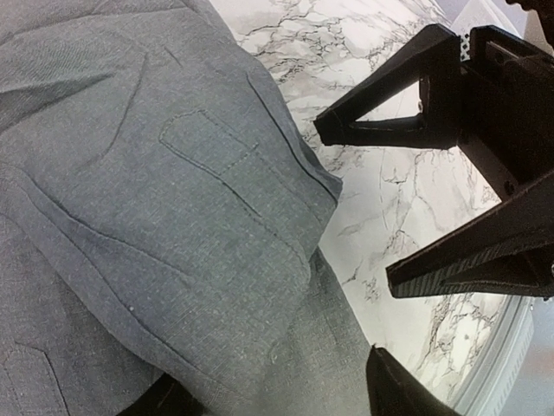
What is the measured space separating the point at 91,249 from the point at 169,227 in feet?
0.100

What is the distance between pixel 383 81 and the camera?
11.2cm

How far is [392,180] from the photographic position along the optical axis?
213 mm

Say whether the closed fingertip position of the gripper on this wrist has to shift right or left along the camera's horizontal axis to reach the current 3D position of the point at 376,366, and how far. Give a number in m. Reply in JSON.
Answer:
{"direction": "right", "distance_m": 0.029}

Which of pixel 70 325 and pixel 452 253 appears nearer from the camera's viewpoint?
pixel 452 253

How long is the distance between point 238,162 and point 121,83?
0.241 ft

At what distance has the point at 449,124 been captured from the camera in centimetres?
13.3

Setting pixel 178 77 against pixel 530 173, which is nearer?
pixel 530 173

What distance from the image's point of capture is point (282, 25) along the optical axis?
20.5cm

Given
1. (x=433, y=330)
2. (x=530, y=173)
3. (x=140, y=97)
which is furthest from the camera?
(x=433, y=330)

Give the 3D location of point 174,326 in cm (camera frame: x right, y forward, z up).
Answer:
(-3.1, 7.5, -3.2)

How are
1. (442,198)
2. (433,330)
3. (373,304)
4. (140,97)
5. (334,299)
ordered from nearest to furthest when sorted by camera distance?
(140,97), (334,299), (373,304), (433,330), (442,198)

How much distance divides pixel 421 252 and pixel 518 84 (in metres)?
0.077

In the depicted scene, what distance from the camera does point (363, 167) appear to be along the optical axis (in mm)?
201

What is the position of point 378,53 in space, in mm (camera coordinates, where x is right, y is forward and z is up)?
(98, 256, 163)

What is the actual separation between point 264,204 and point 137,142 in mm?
58

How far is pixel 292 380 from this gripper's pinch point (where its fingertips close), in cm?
5.3

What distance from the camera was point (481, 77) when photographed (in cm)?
10.0

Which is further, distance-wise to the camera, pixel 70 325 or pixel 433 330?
pixel 433 330

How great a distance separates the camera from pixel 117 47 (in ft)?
0.382

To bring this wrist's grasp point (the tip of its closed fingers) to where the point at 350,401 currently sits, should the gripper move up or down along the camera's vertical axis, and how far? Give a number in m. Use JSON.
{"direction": "down", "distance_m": 0.055}

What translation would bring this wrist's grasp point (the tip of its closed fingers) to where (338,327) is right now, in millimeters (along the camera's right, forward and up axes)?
(28, 50, -6)

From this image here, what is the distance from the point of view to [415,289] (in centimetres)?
7.7

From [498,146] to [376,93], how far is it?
0.064m

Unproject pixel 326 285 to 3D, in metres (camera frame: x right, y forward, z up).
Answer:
(0.023, 0.146, -0.037)

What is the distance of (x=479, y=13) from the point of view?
10.60 inches
